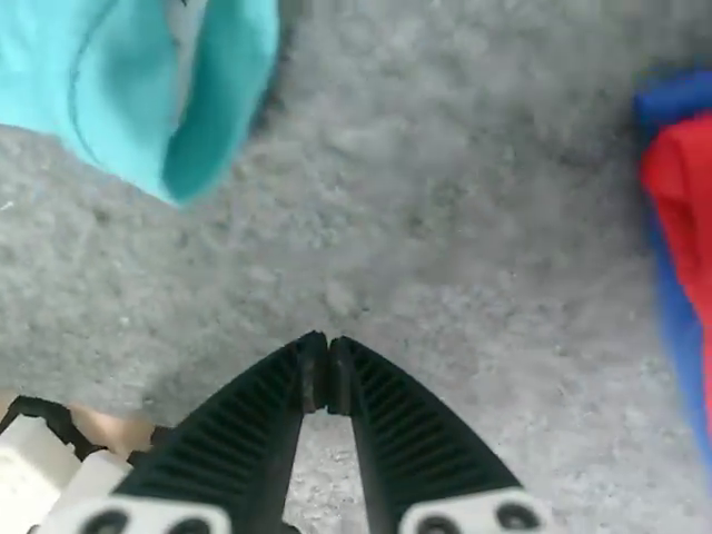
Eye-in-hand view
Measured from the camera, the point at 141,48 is 11.7 cm away.
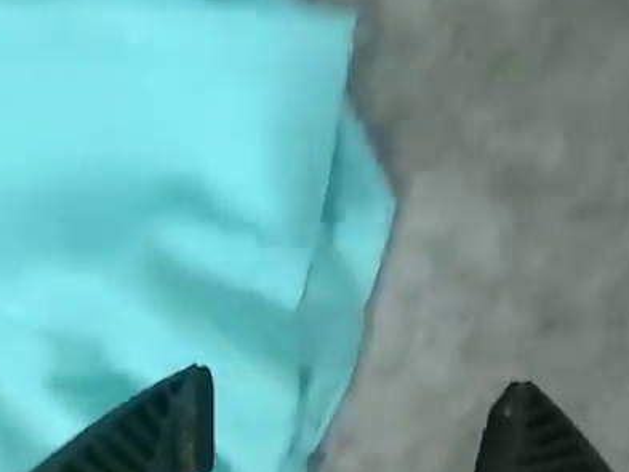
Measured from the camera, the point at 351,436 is 19.5 cm away.
